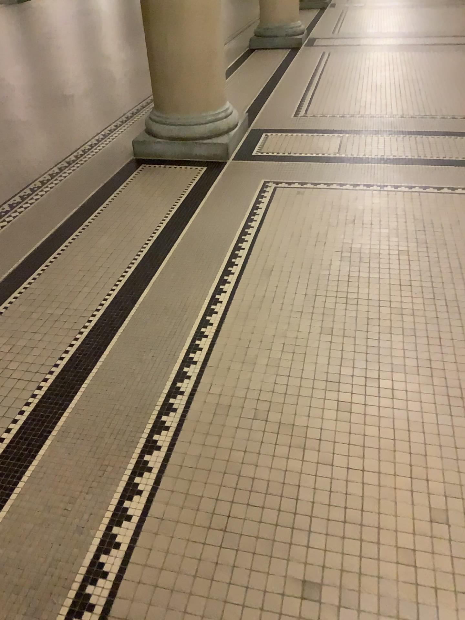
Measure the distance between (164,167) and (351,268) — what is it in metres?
1.85

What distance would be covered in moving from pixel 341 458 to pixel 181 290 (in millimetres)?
1108

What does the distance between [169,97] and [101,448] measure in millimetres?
2742

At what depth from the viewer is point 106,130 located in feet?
15.2

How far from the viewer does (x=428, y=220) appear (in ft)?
9.14

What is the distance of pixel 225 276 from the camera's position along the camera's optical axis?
8.00 feet

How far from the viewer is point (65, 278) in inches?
98.7

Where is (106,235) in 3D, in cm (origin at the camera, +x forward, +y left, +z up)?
(286, 70, 38)

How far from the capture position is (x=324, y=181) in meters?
3.30

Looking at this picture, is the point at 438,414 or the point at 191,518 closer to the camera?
the point at 191,518

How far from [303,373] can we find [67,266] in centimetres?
139

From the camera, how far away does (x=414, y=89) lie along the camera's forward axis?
4961 millimetres

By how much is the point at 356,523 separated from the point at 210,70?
3.13 m

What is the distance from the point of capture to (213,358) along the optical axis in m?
1.96

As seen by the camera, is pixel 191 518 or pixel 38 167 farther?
pixel 38 167

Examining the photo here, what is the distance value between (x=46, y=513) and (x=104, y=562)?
0.80ft

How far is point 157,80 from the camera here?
354 cm

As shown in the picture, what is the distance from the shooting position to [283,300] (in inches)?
88.7

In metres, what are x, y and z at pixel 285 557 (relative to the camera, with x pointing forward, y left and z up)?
(1.31, -0.14, -0.65)

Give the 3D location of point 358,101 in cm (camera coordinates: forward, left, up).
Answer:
(475, -117, 186)

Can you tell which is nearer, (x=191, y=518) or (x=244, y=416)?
(x=191, y=518)

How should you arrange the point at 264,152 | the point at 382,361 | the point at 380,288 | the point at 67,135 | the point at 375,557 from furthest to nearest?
the point at 67,135, the point at 264,152, the point at 380,288, the point at 382,361, the point at 375,557

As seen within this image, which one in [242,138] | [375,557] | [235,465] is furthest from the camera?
[242,138]
